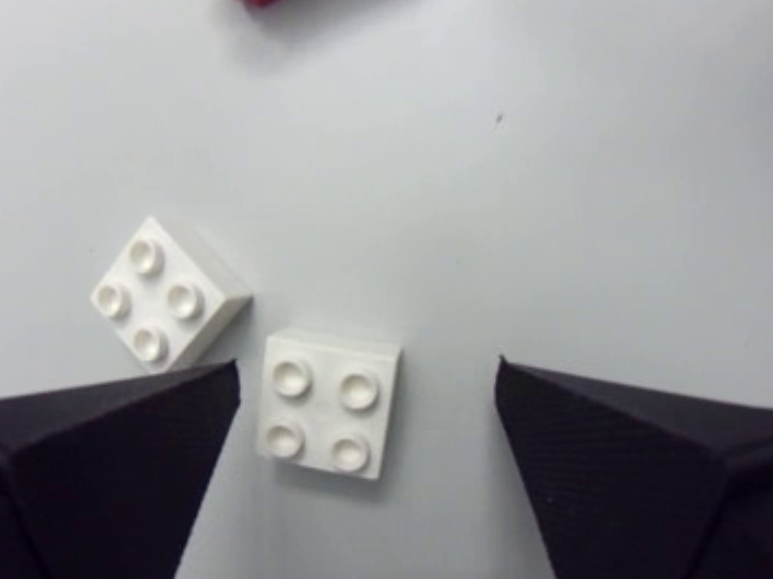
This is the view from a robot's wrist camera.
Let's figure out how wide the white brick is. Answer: 30 millimetres
